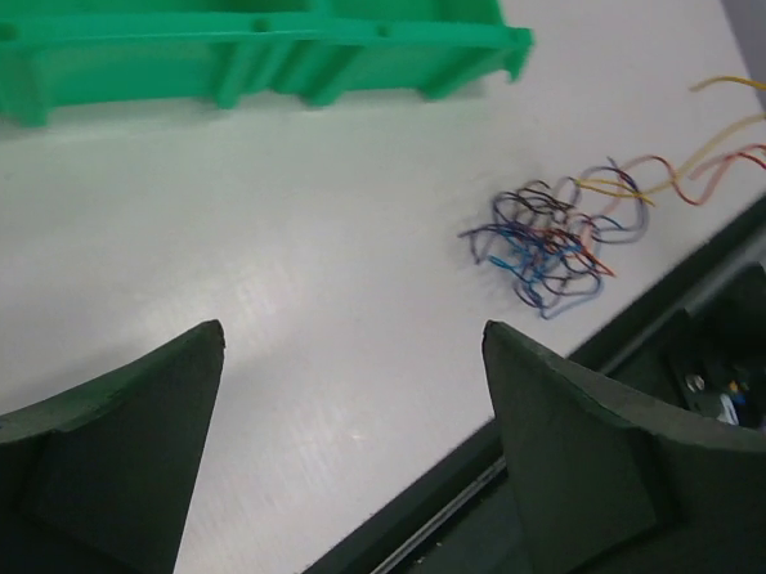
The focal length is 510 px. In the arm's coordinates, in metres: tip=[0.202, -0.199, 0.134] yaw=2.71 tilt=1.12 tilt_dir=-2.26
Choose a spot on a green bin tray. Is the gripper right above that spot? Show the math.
Green bin tray: pixel (43, 34)
Going straight down, the gripper lands at: (239, 344)
Error right in the image ~ -0.091 m
Error up in the image ~ 0.098 m
Image right, in the arm's axes = (cos(yaw), sin(yaw)) = (cos(2.71), sin(2.71)) = (-0.908, 0.418)
Image up, in the arm's axes = (-sin(yaw), cos(yaw)) = (-0.418, -0.908)
Move = error right * image right + error up * image up = -0.091 * (-0.908, 0.418) + 0.098 * (-0.418, -0.908) = (0.042, -0.127) m
New position = tip + move = (0.202, -0.199) + (0.042, -0.127) = (0.244, -0.326) m
Distance to move = sqrt(0.042**2 + (-0.127)**2) = 0.134 m
Lined up (within 0.02 m)? 0.134 >= 0.02, so no
